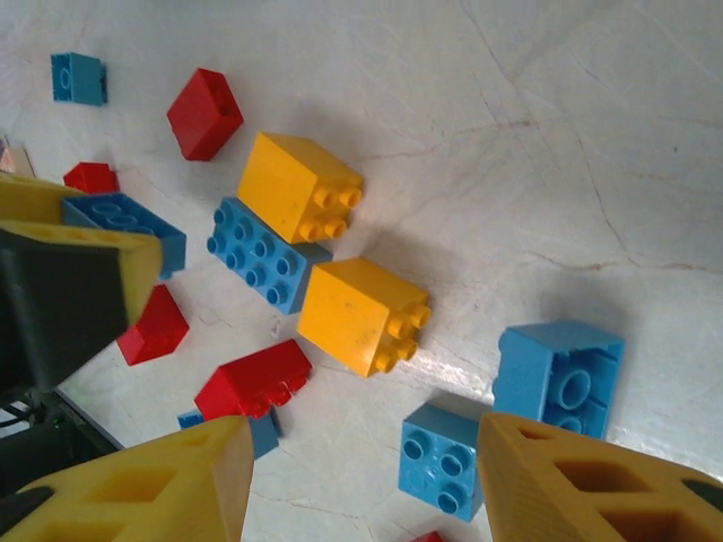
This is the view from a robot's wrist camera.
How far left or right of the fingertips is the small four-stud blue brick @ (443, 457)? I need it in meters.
right by 0.031 m

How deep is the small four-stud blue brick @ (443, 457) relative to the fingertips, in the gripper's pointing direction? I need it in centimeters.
5.0 cm

